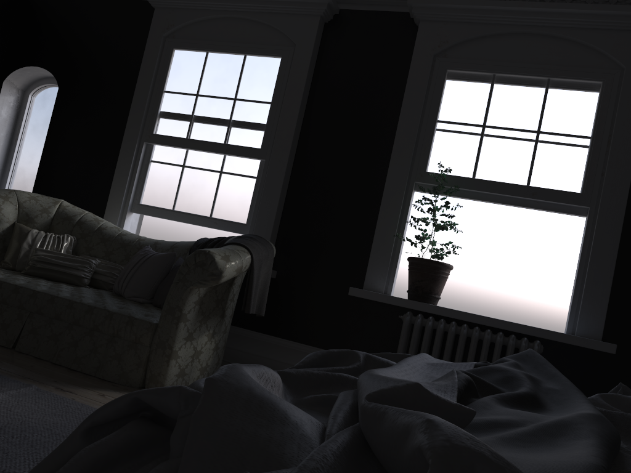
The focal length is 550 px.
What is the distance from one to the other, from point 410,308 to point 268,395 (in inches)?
145

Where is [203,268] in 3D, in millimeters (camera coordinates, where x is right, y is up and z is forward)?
(-694, -128, 3374)

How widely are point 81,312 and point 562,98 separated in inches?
156

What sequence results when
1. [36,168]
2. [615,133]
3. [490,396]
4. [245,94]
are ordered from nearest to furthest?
[490,396]
[615,133]
[245,94]
[36,168]

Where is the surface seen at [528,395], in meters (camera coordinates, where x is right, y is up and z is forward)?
(0.51, -0.35, 1.30)

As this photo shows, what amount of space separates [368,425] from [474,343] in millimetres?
3628

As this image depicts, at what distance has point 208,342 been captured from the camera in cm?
375

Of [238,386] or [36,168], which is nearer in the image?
[238,386]

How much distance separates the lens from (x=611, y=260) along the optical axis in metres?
4.08

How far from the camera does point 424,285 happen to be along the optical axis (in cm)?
431

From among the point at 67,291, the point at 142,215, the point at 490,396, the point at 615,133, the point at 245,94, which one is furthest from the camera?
the point at 142,215

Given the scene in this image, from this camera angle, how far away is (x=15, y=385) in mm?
2908

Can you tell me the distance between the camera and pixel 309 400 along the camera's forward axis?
41.0 inches

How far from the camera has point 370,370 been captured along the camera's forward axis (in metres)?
1.16

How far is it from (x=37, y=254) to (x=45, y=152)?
83.5 inches

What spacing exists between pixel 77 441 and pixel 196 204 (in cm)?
465

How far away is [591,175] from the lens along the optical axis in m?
4.22

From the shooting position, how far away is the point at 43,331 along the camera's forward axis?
3.70m

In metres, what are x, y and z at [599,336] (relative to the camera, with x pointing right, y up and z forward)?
(2.10, -0.66, 4.04)

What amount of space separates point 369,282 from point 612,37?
8.91ft

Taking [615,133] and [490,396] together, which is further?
[615,133]

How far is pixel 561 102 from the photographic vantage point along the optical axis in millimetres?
4384

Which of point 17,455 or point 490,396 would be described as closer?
point 490,396
